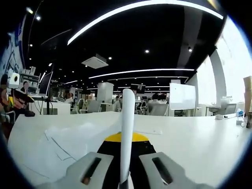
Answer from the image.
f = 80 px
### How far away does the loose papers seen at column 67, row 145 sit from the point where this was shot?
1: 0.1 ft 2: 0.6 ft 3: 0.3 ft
2: 0.6 ft

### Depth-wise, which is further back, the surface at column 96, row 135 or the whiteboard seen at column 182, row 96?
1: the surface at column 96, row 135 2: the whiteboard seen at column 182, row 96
2: the whiteboard seen at column 182, row 96

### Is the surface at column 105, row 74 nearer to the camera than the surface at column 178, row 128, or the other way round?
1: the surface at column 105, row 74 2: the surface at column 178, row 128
2: the surface at column 178, row 128

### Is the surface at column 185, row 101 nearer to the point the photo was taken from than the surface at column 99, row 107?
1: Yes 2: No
1: Yes

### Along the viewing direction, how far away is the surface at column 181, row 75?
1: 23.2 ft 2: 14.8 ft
2: 14.8 ft

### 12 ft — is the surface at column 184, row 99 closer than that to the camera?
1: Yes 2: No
1: Yes

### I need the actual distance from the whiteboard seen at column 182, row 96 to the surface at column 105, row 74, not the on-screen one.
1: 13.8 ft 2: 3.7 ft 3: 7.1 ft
1: 13.8 ft

